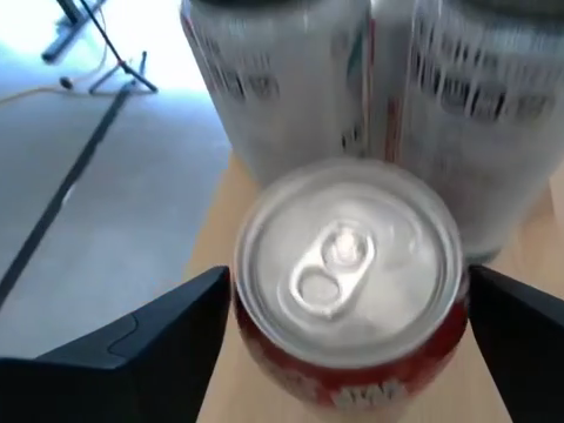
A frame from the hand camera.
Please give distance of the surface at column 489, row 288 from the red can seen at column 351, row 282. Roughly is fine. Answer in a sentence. Between the surface at column 489, row 288 and the red can seen at column 351, row 282, the distance is 3 cm.
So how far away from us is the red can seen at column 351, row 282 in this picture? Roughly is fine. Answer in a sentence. In this image, the depth of the red can seen at column 351, row 282 is roughly 8 cm.
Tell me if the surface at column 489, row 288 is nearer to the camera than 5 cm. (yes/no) no
